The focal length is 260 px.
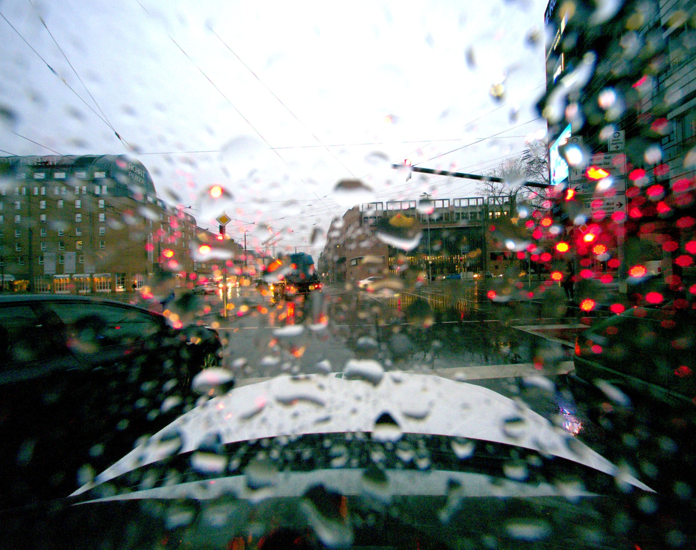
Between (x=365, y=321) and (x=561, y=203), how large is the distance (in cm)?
1149

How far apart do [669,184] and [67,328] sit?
17.6 meters

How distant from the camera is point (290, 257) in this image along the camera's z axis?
18.7 meters

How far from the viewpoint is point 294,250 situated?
18811 millimetres

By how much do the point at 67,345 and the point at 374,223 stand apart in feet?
219

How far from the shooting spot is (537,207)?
13.1 m

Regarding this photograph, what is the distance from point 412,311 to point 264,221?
3494 centimetres

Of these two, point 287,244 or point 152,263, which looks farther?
point 152,263

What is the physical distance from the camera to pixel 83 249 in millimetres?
52364

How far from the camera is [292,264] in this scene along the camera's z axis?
18.7 m

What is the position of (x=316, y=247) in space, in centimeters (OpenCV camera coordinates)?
(-269, -190, 1939)

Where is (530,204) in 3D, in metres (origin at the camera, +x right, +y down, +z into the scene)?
(9.01, -3.44, 13.20)

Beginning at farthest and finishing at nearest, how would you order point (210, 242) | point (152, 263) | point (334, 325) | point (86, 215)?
1. point (152, 263)
2. point (86, 215)
3. point (210, 242)
4. point (334, 325)

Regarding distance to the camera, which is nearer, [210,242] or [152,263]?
[210,242]

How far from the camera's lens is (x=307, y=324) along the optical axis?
19057mm

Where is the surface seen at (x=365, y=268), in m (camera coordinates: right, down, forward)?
(3.20, -1.31, 66.83)

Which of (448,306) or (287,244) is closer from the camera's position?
(287,244)

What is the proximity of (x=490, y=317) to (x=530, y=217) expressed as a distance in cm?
749

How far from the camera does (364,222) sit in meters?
68.1

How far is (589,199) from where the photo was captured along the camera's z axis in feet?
39.2

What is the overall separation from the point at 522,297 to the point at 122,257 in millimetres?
68003

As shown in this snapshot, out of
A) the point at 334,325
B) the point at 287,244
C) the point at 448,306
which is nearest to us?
the point at 334,325

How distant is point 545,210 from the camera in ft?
42.4
